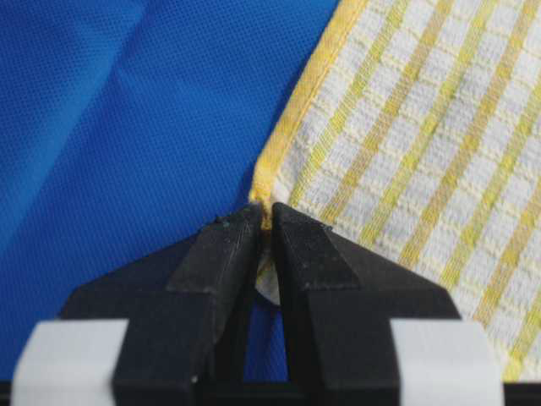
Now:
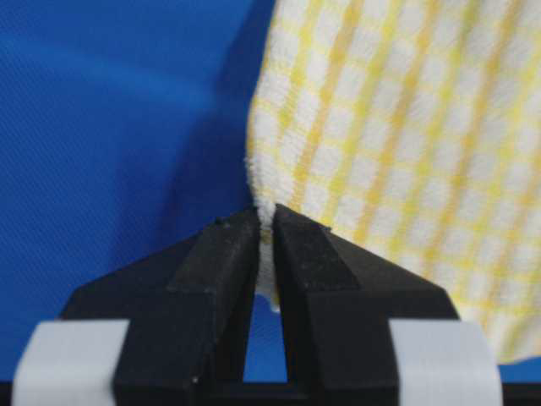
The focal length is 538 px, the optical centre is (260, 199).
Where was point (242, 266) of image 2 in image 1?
on the gripper
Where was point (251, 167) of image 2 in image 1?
moved
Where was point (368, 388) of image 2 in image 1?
on the gripper
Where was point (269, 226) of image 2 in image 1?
moved
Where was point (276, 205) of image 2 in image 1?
moved
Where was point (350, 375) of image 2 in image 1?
on the gripper
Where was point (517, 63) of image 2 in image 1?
out of view
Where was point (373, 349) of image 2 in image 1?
on the gripper
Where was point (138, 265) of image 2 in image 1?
on the gripper
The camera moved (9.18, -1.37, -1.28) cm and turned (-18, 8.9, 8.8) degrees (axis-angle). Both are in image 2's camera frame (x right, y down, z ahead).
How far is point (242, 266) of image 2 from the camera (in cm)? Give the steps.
Match in image 1: it moves with the camera, so can't triangulate
Depth by eye ≈ 11.9 cm
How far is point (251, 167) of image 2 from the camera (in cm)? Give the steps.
Match in image 1: it moved, so can't triangulate
Depth by eye ≈ 15.6 cm
